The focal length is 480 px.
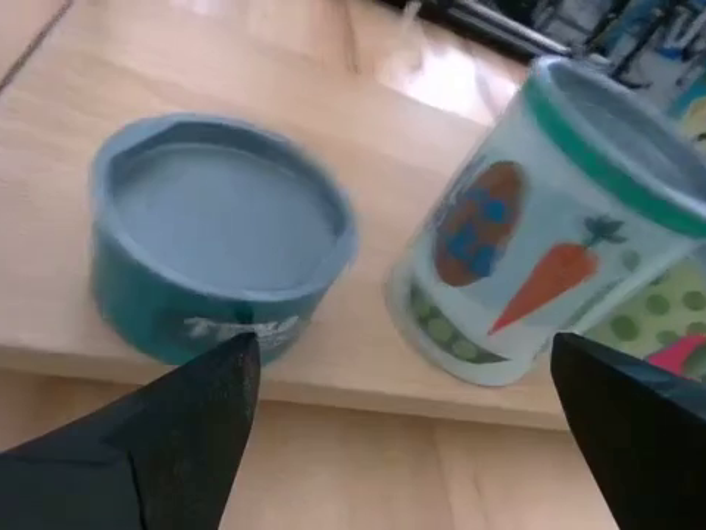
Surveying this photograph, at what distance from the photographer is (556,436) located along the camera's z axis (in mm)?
211

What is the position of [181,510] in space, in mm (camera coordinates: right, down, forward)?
(-25, 36, 71)

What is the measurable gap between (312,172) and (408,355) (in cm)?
6.6

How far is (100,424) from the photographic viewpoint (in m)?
0.065

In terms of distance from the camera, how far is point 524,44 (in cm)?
60.1

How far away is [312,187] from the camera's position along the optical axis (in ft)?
0.442

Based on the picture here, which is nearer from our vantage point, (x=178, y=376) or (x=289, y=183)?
(x=178, y=376)

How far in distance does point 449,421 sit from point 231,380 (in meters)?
0.129

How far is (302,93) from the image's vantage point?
23.4 centimetres

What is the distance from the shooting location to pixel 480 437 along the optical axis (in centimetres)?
19.4

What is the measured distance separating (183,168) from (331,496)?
0.112 m

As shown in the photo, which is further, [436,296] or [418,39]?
[418,39]

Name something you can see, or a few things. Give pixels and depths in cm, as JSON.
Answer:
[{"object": "short teal can", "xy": [218, 295], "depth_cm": 9.9}, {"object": "carrot label", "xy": [550, 280], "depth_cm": 11.9}]

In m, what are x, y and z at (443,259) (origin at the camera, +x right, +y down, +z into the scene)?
(0.027, -0.002, 0.141)

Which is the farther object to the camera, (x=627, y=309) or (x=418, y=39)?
(x=418, y=39)

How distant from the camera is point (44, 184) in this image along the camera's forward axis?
0.139 metres

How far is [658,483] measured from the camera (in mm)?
72

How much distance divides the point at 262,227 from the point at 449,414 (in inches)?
3.36
